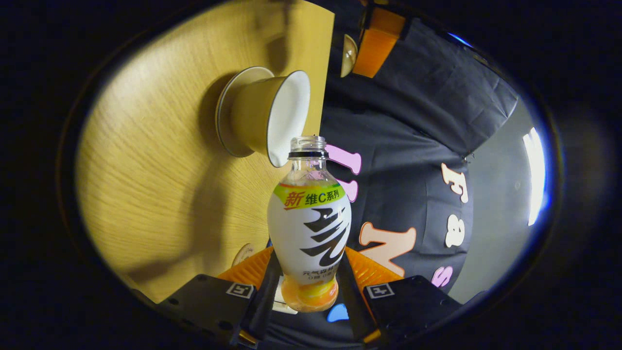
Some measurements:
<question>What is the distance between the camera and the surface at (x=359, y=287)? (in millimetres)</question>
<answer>Around 80 mm.</answer>
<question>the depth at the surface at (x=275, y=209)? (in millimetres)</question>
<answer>The depth is 109 mm.</answer>
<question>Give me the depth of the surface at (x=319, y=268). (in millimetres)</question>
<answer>The camera is 103 mm from the surface at (x=319, y=268).</answer>
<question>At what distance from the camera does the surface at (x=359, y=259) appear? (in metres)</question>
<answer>Somewhere near 0.116 m.</answer>
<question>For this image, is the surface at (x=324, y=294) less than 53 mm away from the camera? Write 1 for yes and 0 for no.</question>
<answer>0</answer>
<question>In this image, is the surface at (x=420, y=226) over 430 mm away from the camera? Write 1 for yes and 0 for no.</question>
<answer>1</answer>
